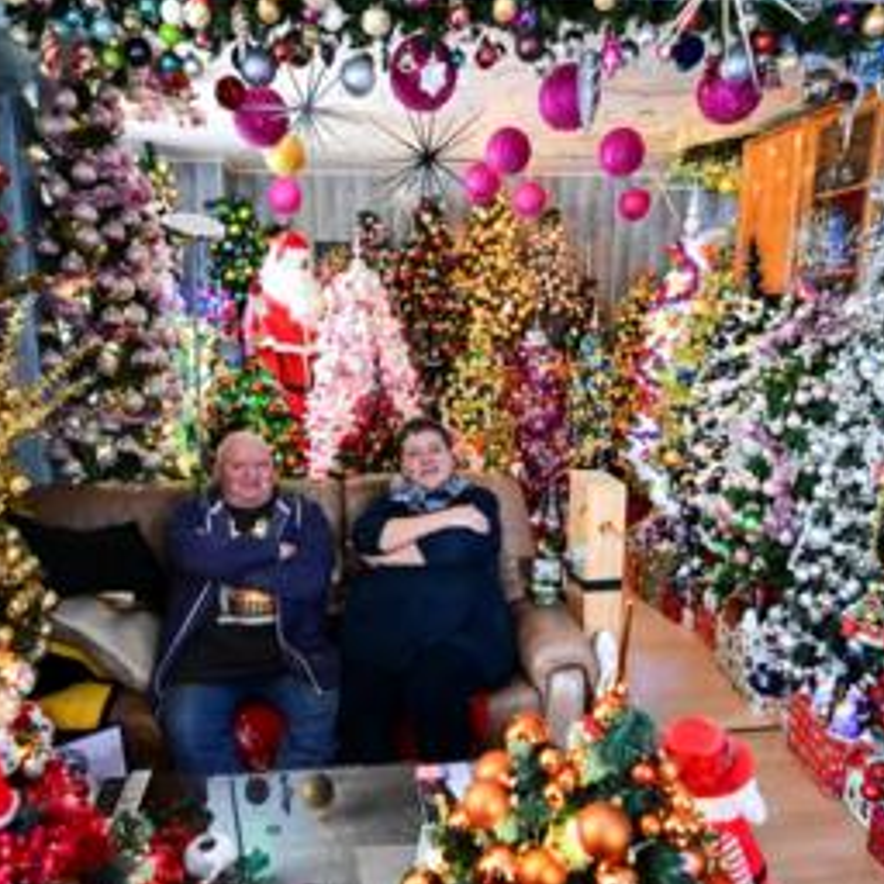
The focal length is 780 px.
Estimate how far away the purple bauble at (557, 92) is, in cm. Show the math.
Edges: (557, 65), (562, 131)
Actual size ≈ 20.5 cm
Apparent size = √((562 − 557)² + (131 − 65)²) = 66 px
Depth = focal length × actual size / apparent size = 780 × 20.5 / 66 = 242.3 cm
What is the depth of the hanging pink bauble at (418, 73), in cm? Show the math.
Edges: (421, 34), (421, 113)
Actual size ≈ 23.9 cm
Apparent size = 113 − 34 = 79 px
Depth = focal length × actual size / apparent size = 780 × 23.9 / 79 = 236.0 cm
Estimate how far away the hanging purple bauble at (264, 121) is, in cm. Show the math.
Edges: (261, 86), (261, 149)
Actual size ≈ 21.3 cm
Apparent size = 149 − 86 = 63 px
Depth = focal length × actual size / apparent size = 780 × 21.3 / 63 = 263.7 cm
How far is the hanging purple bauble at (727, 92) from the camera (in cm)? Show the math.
Edges: (694, 94), (762, 94)
Actual size ≈ 20.6 cm
Apparent size = 762 − 694 = 68 px
Depth = focal length × actual size / apparent size = 780 × 20.6 / 68 = 236.3 cm
